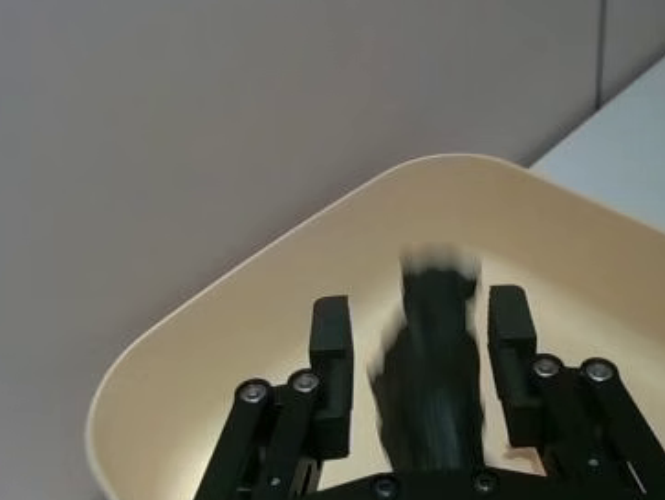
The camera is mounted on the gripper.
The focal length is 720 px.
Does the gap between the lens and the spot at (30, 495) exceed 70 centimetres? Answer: No.
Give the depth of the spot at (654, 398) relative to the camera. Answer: 38.9 centimetres.
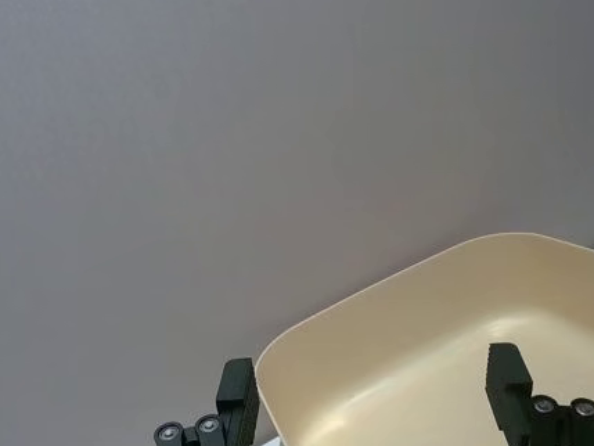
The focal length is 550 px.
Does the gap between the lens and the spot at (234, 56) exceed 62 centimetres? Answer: No.
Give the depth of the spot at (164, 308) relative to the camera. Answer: 38.5 centimetres.
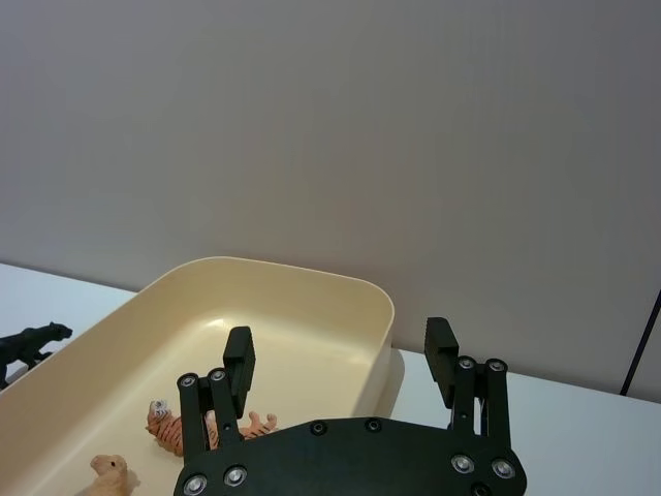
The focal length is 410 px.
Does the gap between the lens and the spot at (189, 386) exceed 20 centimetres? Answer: No.
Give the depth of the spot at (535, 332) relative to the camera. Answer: 35.8 centimetres.
